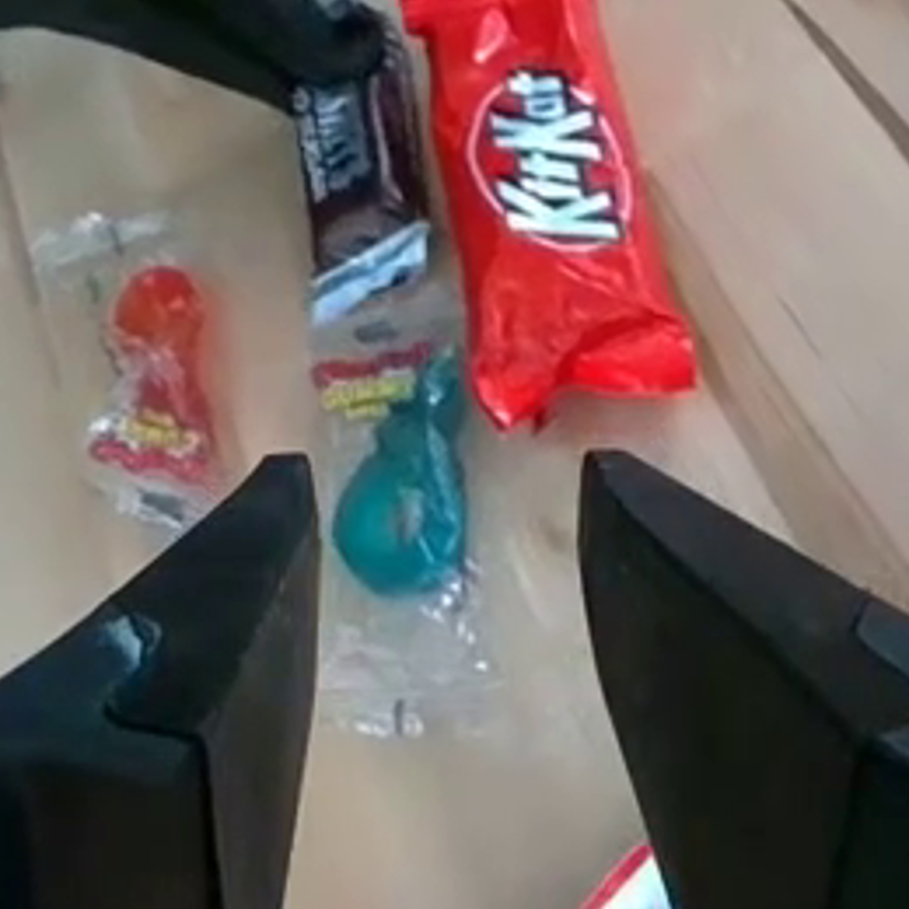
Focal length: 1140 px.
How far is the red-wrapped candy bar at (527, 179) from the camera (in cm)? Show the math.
True size ~ 3.2 cm
Edge pixels: (450, 196), (635, 157)
Apparent size = sqrt((635 - 450)**2 + (196 - 157)**2) = 189 px
Distance from the camera = focal length * true size / apparent size = 1140 * 3.2 / 189 = 19.3 cm
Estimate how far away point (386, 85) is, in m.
0.225
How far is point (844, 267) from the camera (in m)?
0.174
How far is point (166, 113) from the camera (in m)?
0.273
